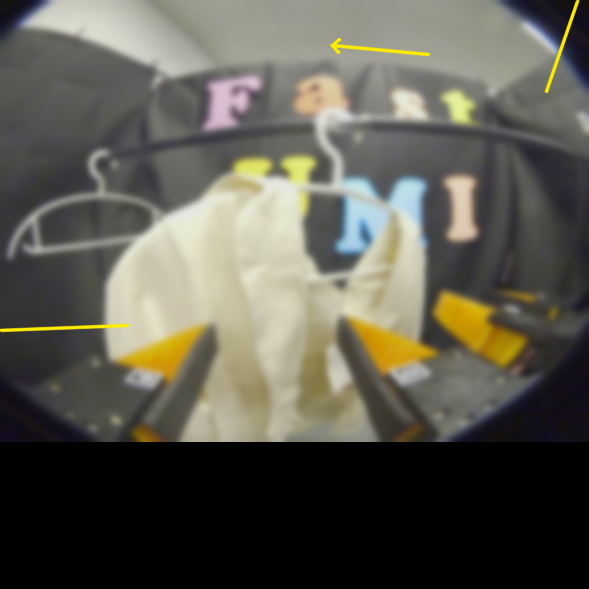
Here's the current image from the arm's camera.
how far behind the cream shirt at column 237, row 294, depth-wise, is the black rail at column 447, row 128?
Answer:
56 mm.
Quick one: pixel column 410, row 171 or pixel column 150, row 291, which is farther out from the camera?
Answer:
Pixel column 410, row 171.
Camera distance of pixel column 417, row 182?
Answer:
851 mm.
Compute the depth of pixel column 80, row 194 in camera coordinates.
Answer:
642 mm.
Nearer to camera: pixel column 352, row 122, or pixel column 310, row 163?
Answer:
Pixel column 352, row 122.
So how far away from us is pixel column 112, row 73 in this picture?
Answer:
659 mm.
